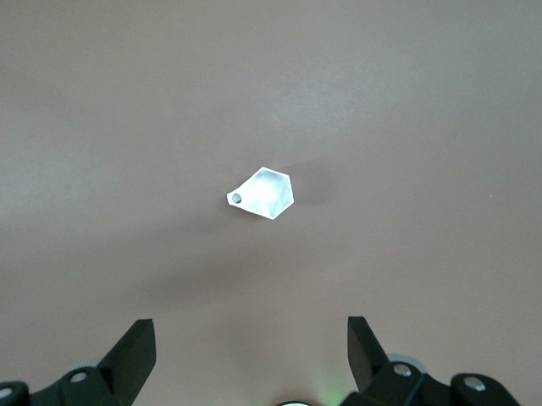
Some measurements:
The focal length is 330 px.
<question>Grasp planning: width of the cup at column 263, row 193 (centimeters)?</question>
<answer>9.5 cm</answer>
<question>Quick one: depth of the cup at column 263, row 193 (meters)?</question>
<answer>0.576 m</answer>
